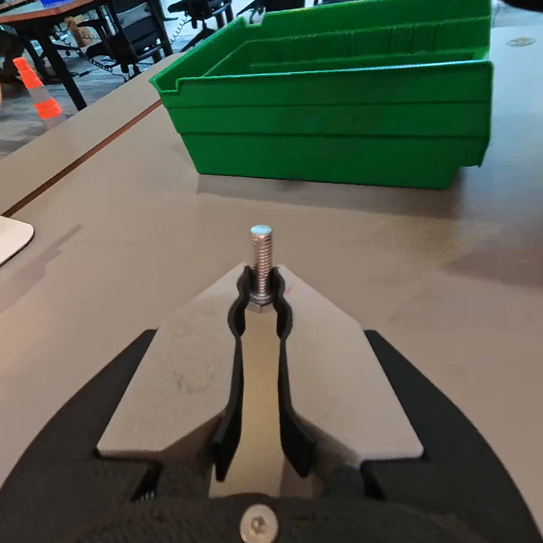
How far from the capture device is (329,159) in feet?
1.04

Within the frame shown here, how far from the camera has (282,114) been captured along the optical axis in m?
0.30

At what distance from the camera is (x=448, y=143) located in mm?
269

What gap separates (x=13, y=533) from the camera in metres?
0.05

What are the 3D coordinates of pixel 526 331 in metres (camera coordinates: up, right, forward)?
(-0.038, 0.154, 0.199)

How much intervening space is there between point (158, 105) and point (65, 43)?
5.16 m

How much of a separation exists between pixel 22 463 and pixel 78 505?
0.02 m

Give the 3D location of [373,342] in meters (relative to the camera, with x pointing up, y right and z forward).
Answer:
(-0.020, 0.028, 0.090)

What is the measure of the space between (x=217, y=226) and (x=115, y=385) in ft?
0.83

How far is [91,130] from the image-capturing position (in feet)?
1.83

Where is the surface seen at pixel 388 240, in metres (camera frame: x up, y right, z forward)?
(0.023, 0.095, 0.271)

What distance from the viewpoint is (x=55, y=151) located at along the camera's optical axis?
1.712 feet

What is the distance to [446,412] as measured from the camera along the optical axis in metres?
0.07

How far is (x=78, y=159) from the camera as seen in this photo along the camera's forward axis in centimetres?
48.7

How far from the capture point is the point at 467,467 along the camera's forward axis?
0.06m

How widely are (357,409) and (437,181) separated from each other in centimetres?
28.1
